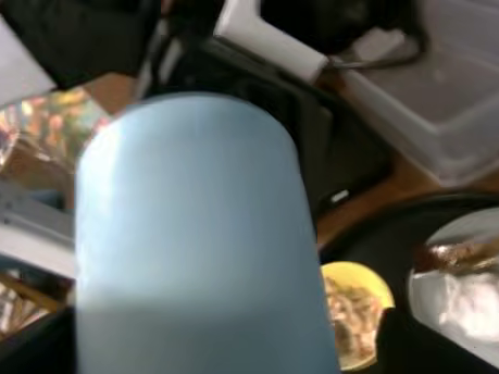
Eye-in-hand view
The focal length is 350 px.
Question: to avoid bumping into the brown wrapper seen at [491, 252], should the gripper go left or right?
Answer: left

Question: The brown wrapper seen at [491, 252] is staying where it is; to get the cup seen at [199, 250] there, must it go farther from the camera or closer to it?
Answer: farther

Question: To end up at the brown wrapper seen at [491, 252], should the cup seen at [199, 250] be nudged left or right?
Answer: right

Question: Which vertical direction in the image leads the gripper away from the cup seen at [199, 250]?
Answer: down

